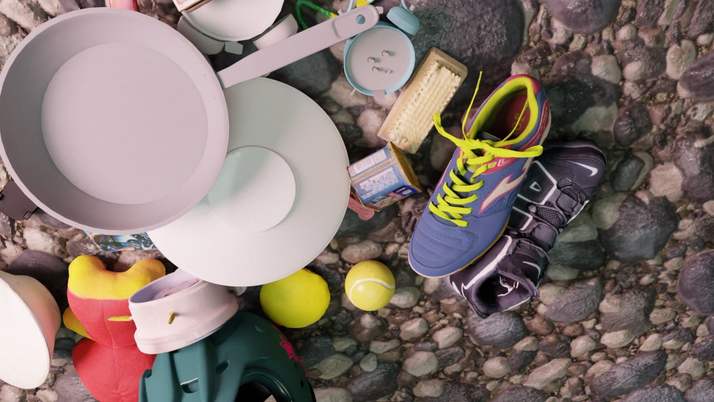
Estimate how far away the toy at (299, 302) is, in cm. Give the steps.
Endpoints: (265, 313), (328, 286)
Real span: about 9.2 cm
Apparent span = sqrt((328 - 265)^2 + (313 - 286)^2) = 69 px
Focal length: about 510 px
Depth = focal length * real span / apparent span = 510 * 9.2 / 69 = 68.0 cm
